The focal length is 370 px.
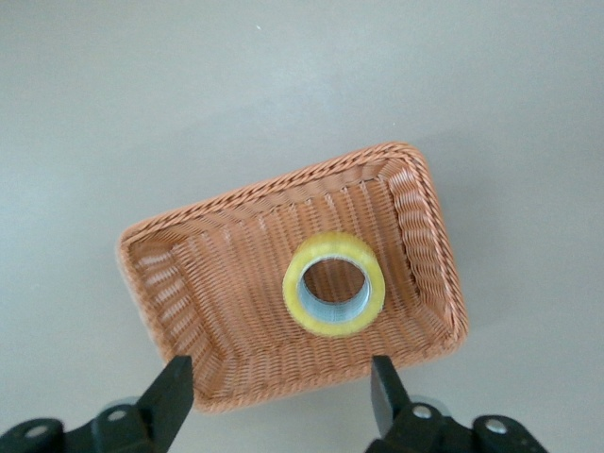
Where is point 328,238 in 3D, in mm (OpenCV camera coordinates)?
(27, 8, 415)

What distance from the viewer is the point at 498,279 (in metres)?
0.44

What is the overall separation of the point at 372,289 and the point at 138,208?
297mm

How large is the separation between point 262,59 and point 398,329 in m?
0.35

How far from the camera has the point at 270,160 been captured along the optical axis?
42.5cm

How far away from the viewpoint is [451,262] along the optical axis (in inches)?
15.09

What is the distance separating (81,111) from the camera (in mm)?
424

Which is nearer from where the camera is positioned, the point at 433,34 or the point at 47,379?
the point at 433,34

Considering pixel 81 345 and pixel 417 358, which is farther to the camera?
pixel 81 345

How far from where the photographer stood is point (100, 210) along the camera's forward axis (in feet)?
1.48

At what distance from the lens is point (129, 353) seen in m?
0.49

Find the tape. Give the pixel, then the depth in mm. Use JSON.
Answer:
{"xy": [333, 240], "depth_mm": 406}

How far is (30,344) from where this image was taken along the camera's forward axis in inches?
19.66

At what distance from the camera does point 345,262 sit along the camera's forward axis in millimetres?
445

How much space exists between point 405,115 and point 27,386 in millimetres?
623

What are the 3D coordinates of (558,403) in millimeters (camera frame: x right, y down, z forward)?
(330, 225, 473)

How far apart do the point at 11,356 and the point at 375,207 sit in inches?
21.09

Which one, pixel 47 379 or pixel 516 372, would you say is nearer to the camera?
pixel 516 372
